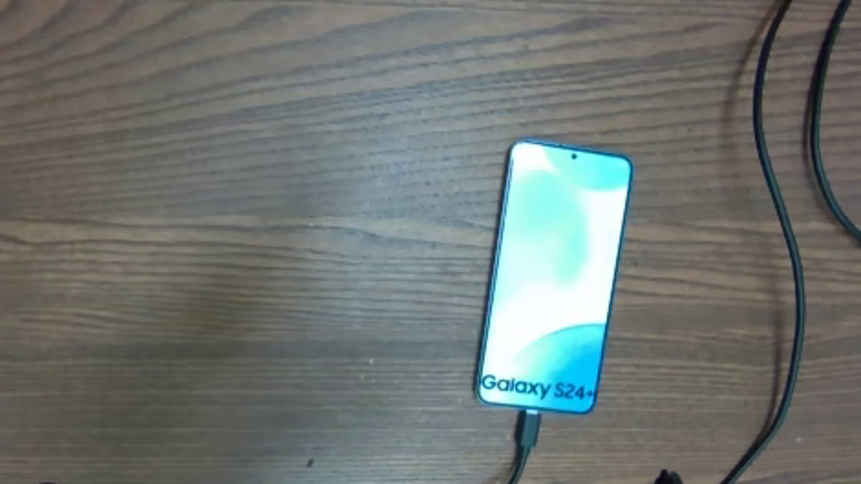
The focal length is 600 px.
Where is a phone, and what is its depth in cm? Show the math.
Location: (569, 183)
Endpoints: (535, 407), (573, 148)
Apparent size = √((573 − 535)² + (407 − 148)²) = 262 px
Physical size ≈ 15.6 cm
Depth = focal length × physical size / apparent size = 600 × 15.6 / 262 = 35.7 cm
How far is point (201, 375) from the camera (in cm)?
34.9
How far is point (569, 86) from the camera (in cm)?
35.3
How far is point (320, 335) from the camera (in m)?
0.353
